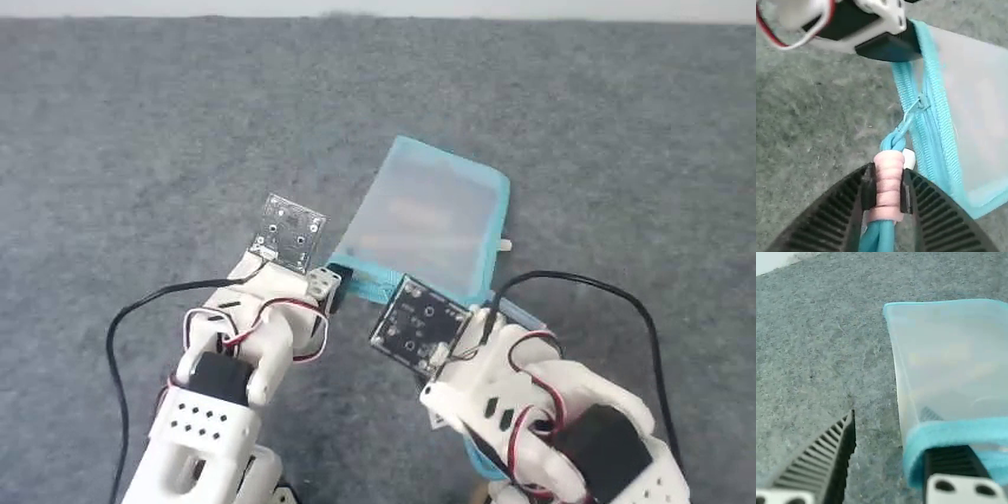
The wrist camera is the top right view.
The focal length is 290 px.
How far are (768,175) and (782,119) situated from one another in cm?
4.8

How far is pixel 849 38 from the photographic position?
0.146 m

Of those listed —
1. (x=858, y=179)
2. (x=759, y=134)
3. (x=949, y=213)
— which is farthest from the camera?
(x=759, y=134)

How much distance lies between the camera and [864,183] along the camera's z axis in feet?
0.402

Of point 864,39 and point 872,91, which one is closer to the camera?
point 864,39

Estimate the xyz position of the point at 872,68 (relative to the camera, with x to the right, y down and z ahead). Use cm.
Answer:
(-0.9, -5.7, 28.5)

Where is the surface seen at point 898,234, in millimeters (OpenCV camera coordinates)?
(14, 94, 249)

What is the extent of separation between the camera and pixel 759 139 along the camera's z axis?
248 mm

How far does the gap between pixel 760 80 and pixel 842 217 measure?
0.198 m

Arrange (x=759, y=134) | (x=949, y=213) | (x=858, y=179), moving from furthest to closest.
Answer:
(x=759, y=134)
(x=858, y=179)
(x=949, y=213)

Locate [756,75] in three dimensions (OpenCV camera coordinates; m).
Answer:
(-0.108, -0.044, 0.261)

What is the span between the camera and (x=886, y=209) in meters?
0.131

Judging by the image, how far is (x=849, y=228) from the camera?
9.5 centimetres

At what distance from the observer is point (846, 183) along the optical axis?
120 mm

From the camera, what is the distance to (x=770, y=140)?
0.819ft

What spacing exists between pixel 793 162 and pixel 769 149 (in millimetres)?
22

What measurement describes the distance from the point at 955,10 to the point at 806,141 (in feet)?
0.730

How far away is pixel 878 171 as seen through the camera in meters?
0.140

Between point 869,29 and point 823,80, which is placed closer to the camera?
point 869,29

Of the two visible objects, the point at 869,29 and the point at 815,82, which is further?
the point at 815,82

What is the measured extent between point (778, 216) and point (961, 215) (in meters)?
0.181

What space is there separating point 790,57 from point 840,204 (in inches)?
7.87

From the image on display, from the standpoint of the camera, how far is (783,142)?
251 millimetres
